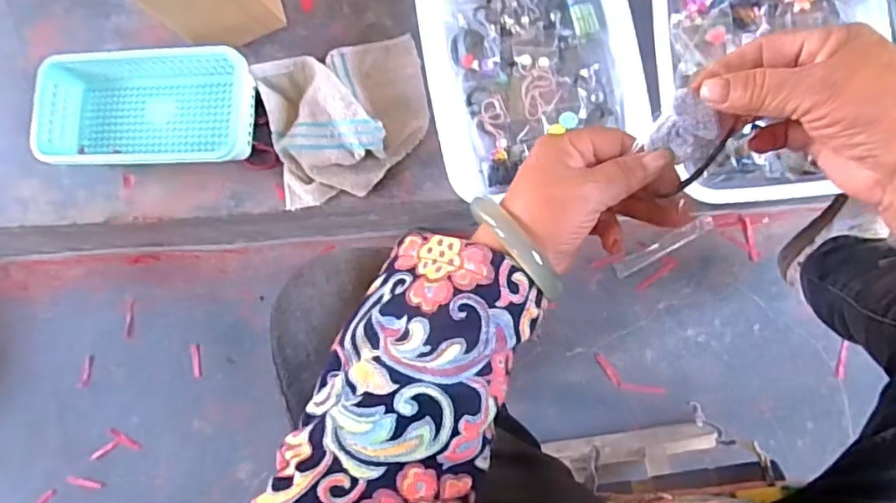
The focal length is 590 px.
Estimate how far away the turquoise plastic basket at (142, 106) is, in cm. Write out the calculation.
Edges: (31, 110), (255, 103)
True size ≈ 26.5 cm
Size in the image = √((255 − 31)² + (110 − 103)²) = 224 px
Depth = focal length × true size / size in the image = 590 × 26.5 / 224 = 69.8 cm
